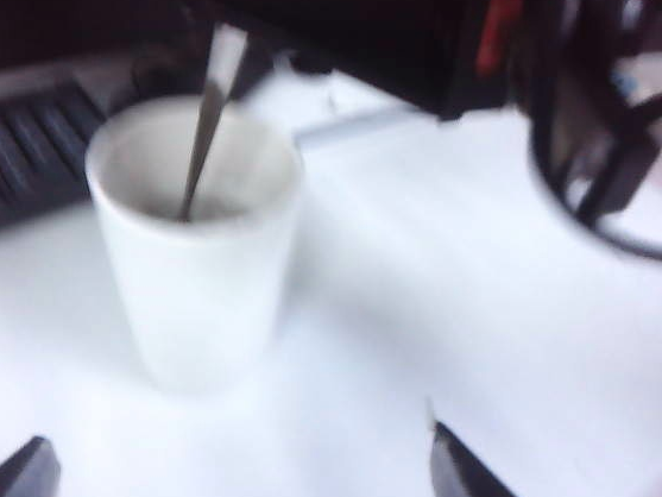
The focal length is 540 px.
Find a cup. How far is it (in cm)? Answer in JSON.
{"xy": [193, 253], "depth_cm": 18.6}
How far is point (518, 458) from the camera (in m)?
0.26
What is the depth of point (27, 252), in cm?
32.7
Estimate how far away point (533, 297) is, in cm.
33.8
